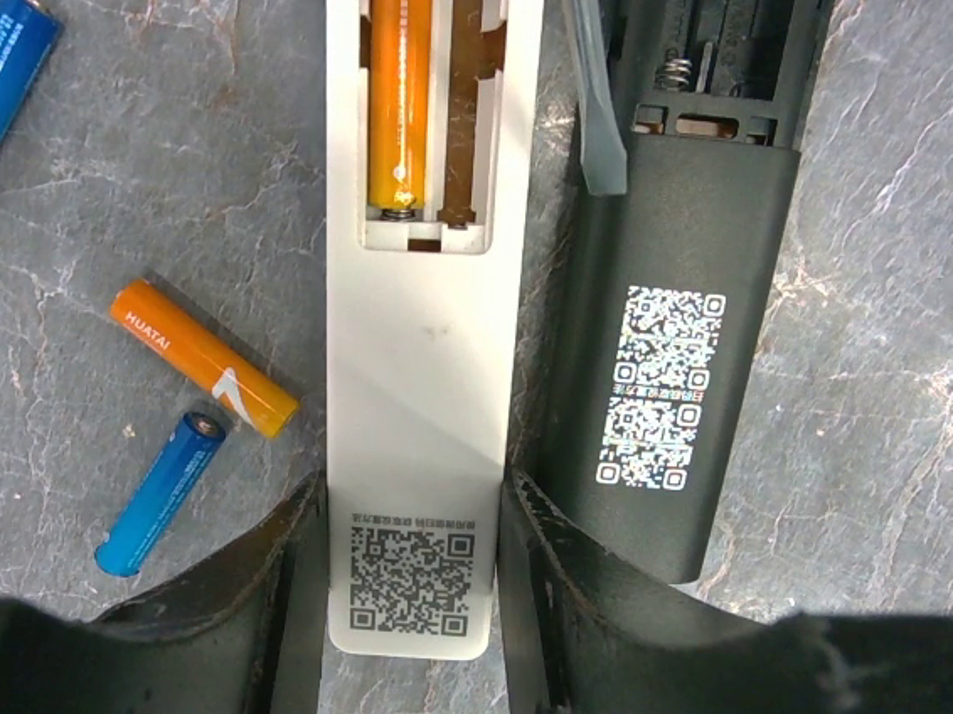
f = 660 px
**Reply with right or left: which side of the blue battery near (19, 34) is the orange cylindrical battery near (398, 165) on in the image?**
Right

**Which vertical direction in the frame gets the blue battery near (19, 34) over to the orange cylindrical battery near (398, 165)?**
Down

